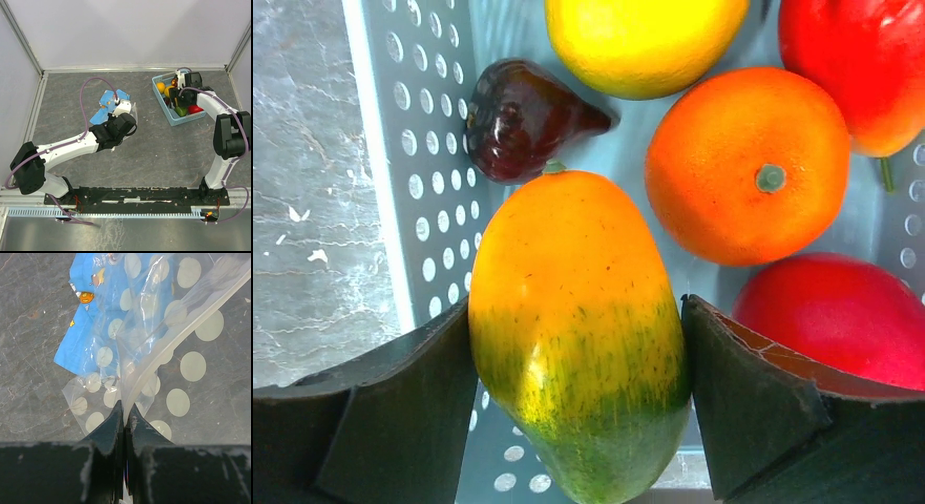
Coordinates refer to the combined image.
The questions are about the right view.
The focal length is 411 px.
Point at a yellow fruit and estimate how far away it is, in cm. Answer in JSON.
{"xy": [641, 35], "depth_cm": 13.5}
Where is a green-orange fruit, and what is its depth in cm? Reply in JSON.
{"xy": [569, 272], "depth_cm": 10.3}
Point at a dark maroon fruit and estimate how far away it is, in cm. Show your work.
Pixel: (521, 115)
Edges: (499, 182), (559, 81)
Size in the image = sqrt((559 - 499)**2 + (182 - 81)**2) = 117 px
Real size ~ 4.7 cm
Depth = focal length * real size / size in the image = 411 * 4.7 / 117 = 16.5 cm
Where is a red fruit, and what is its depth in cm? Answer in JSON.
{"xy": [872, 64], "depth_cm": 13.6}
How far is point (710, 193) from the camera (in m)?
0.145
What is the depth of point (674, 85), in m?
0.152
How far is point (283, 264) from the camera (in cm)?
22.9
